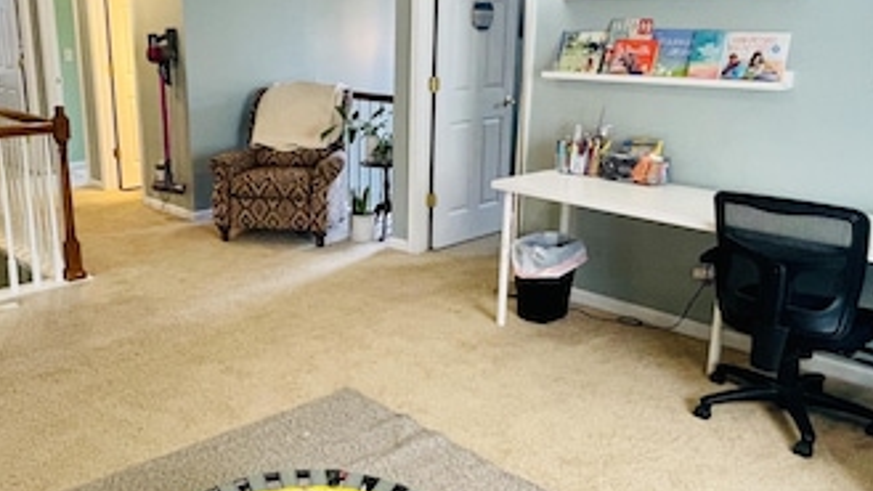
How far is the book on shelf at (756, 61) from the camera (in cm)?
325.8
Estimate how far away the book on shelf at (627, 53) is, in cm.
364.8
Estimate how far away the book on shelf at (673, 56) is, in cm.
352.9
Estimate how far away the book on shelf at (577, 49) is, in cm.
382.8
